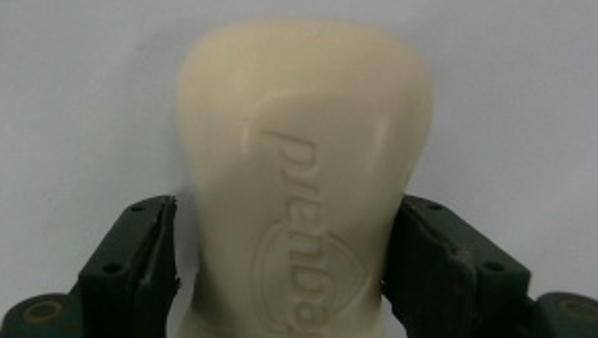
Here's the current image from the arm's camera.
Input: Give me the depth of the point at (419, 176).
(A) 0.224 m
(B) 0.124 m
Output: (B)
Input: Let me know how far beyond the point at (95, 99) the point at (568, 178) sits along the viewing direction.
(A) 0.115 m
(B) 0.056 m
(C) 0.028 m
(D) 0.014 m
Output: (C)
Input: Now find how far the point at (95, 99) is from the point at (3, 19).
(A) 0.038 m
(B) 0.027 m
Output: (B)
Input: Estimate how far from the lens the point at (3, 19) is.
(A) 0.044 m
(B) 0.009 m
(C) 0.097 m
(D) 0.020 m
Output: (C)
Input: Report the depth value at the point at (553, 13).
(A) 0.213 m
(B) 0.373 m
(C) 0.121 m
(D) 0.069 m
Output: (C)
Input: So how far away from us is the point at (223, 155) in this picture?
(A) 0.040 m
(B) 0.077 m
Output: (B)
